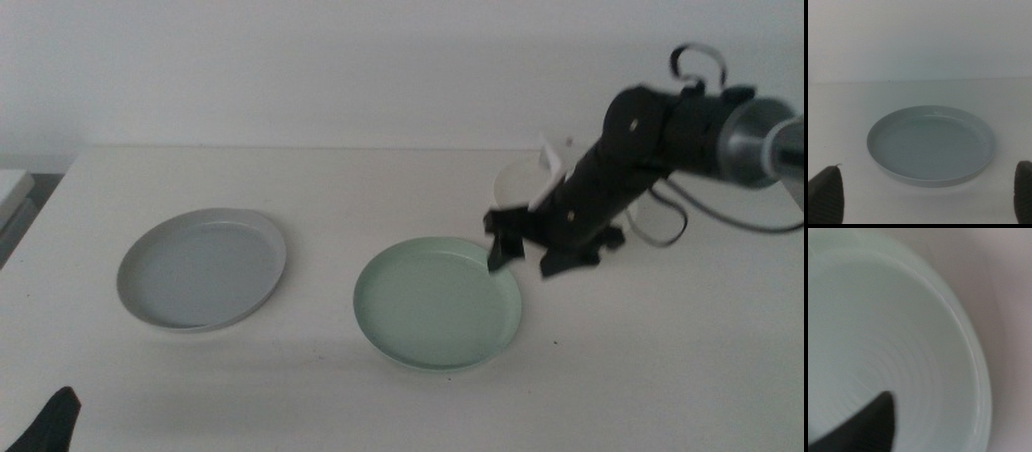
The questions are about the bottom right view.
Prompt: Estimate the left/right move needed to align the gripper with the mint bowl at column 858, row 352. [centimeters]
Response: left: 7.2

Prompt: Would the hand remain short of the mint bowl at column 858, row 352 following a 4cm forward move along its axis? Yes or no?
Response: Yes.

